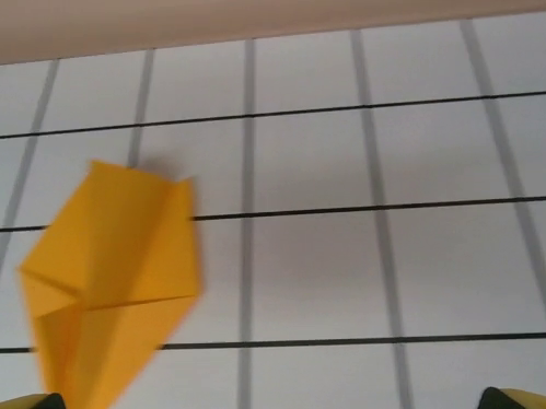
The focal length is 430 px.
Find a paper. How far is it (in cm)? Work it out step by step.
Position in the image: (111, 273)
Edge pixels: (43, 375), (179, 182)
Apparent size = sqrt((179 - 43)^2 + (375 - 182)^2) = 236 px
Real size: about 17.1 cm
Distance from the camera = focal length * real size / apparent size = 430 * 17.1 / 236 = 31.2 cm
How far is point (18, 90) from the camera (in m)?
0.423
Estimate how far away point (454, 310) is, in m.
0.284
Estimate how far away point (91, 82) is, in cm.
41.5
